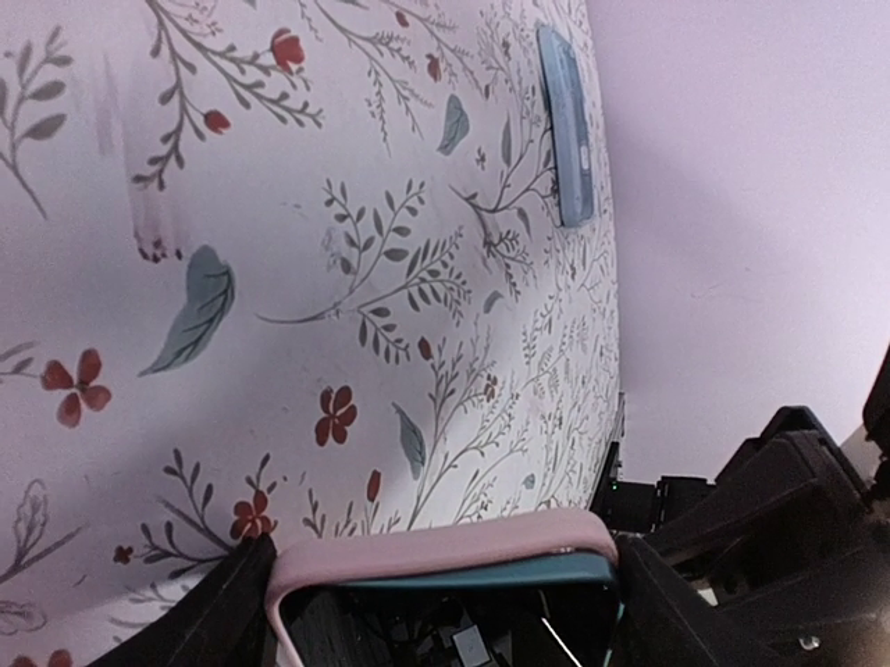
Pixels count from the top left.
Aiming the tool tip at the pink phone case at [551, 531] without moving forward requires 0.021 m to the right and 0.016 m up.
